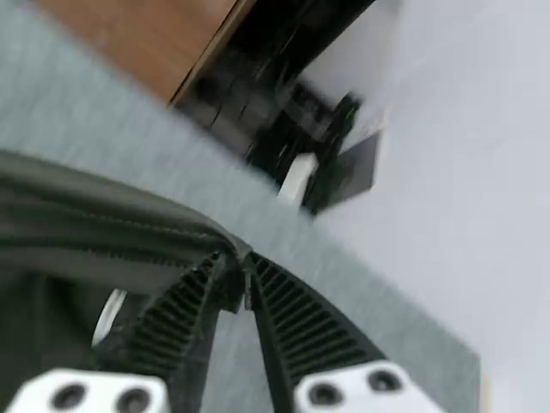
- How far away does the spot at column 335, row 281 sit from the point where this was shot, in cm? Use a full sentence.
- The spot at column 335, row 281 sits 41.8 centimeters from the camera.
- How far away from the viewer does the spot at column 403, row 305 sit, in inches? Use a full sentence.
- From the viewpoint of this photo, the spot at column 403, row 305 is 18.1 inches away.
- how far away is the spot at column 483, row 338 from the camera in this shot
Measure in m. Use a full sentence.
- The distance from the camera to the spot at column 483, row 338 is 0.579 meters.
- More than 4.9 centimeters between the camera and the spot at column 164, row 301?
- Yes
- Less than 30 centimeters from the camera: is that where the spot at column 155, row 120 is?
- No
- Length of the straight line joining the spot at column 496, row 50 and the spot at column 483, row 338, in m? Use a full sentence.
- The Euclidean distance from the spot at column 496, row 50 to the spot at column 483, row 338 measures 0.778 meters.
